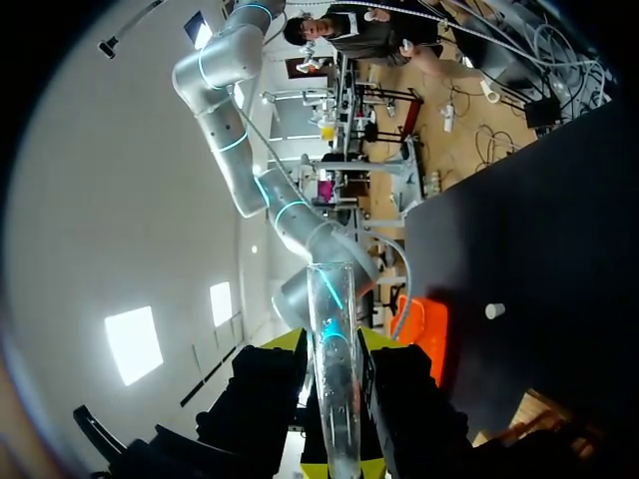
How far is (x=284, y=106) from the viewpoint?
5.21m

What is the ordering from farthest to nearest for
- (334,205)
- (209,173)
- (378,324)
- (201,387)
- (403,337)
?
(334,205), (378,324), (209,173), (201,387), (403,337)

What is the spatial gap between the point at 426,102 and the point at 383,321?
337.4cm

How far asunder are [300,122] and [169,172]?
4.67m

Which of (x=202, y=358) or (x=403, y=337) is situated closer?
(x=403, y=337)

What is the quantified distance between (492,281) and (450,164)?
5.037 ft

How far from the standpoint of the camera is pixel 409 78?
170.4 centimetres

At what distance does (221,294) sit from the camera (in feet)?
9.43

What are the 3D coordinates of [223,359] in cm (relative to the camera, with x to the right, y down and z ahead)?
(-163.3, 167.8, 263.2)

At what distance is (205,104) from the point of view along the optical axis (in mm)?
302

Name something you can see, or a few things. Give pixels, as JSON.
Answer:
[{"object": "tube", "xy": [329, 299]}]

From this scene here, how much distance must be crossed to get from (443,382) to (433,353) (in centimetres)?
9.2

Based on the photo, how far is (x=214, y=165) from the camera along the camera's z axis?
2.67 meters

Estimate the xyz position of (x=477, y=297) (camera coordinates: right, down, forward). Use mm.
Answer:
(250, 81, 290)

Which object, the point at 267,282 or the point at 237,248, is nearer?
the point at 237,248

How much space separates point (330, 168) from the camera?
2200 mm

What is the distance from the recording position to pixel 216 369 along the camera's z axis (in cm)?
236.0

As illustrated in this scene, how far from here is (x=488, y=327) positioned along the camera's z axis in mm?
251
